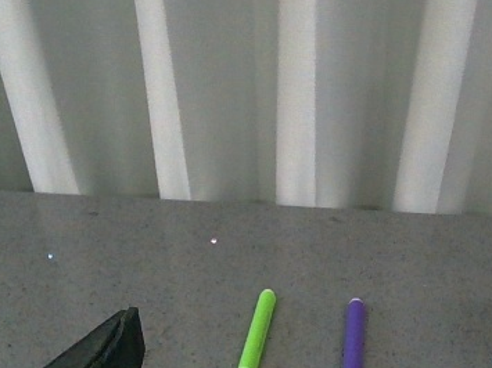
the purple pen seen at column 352, row 354 above/below tool axis (wrist cam) (centimeters): 26 down
EE-frame vertical error the green marker seen at column 252, row 349 (centimeters): 25 down
L/R of the green marker seen at column 252, row 349 w.r.t. gripper: left
the purple pen seen at column 352, row 354 depth estimate (centimeters): 46
TCP approach offset of the green marker seen at column 252, row 349 (centimeters): 26
